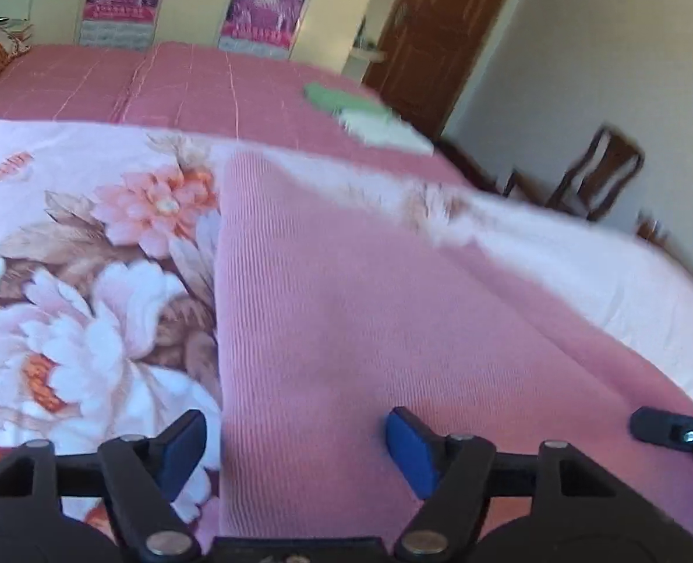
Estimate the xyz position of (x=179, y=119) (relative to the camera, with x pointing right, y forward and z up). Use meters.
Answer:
(-0.390, 0.940, 0.396)

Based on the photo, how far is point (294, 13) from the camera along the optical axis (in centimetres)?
204.6

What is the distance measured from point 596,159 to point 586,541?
278.1 cm

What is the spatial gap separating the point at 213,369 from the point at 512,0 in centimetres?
364.8

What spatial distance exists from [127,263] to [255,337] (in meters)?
0.106

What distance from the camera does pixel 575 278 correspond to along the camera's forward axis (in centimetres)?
42.6

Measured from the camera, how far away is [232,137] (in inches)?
37.45

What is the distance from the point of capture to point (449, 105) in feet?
10.829

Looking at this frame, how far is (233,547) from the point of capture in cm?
5.6

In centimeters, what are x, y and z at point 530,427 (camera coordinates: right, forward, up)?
(7.7, 16.0, -5.7)

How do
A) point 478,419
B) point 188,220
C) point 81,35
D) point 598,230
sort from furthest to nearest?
point 81,35 > point 598,230 > point 188,220 > point 478,419

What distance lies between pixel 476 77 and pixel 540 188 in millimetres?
1339

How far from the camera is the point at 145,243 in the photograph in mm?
228

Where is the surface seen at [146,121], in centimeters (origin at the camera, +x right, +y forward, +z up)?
(-44.9, 88.4, 38.0)

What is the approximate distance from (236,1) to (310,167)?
6.993 ft

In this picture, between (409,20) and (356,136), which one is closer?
(356,136)

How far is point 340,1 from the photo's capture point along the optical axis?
2082 millimetres

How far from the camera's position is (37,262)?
186 millimetres

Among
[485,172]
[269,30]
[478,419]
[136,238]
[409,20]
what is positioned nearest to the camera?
[478,419]

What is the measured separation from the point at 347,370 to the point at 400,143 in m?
1.248

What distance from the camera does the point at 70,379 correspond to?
156mm

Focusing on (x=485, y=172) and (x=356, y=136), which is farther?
(x=485, y=172)

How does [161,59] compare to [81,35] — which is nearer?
[161,59]
